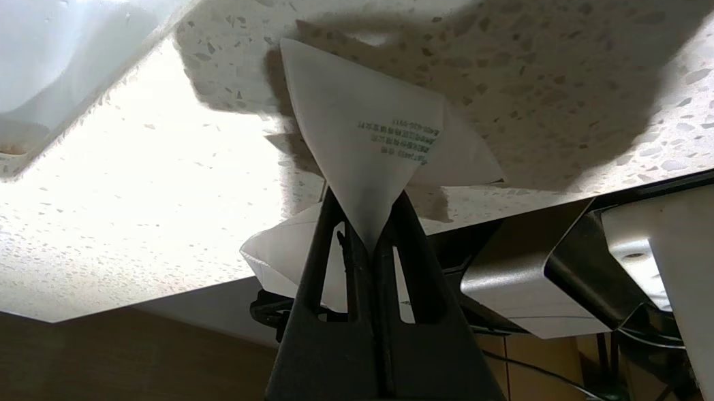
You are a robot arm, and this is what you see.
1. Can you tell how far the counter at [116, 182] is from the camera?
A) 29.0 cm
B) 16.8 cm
B
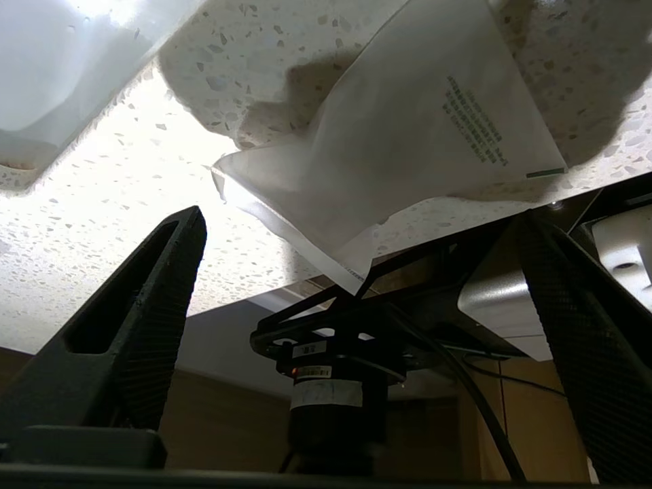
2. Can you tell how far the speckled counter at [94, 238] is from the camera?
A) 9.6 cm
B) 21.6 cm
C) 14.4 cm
B
